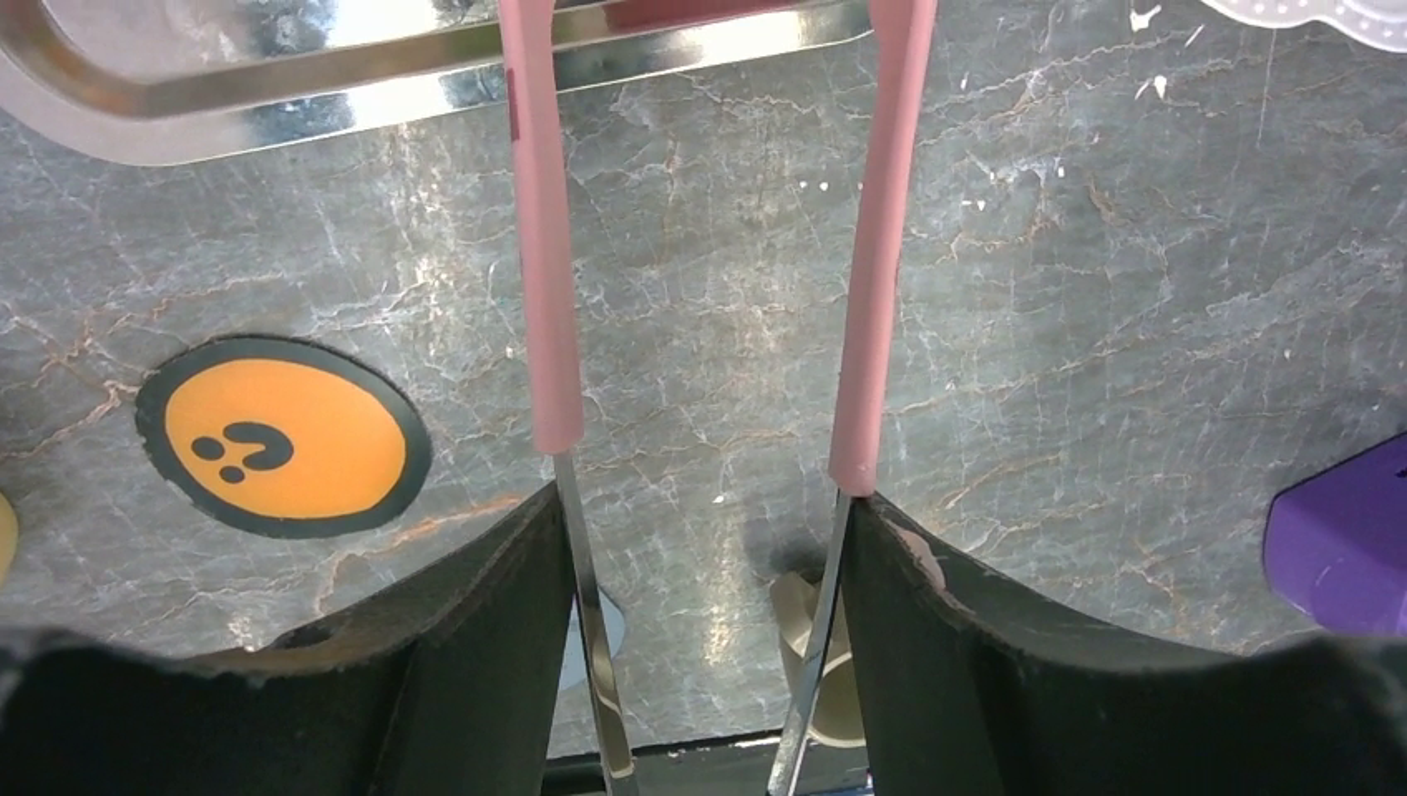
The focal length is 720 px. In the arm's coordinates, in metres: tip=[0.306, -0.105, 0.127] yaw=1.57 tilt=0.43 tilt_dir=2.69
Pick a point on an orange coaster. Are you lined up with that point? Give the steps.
Orange coaster: at (286, 435)
Where the gripper would land: (640, 299)
Gap right in the picture ~ -0.125 m
Gap up in the picture ~ -0.039 m
Picture right, in the arm's axes = (cos(yaw), sin(yaw)) = (cos(1.57), sin(1.57)) = (0.001, 1.000)
Picture up, in the arm's axes = (-sin(yaw), cos(yaw)) = (-1.000, 0.001)
Move = gap right * picture right + gap up * picture up = -0.125 * (0.001, 1.000) + (-0.039) * (-1.000, 0.001) = (0.039, -0.125) m
Goal = tip + move = (0.306, -0.105) + (0.039, -0.125) = (0.345, -0.230) m
Distance to move = sqrt(0.039**2 + (-0.125)**2) = 0.131 m
Lined up (within 0.02 m)? 0.131 >= 0.02, so no
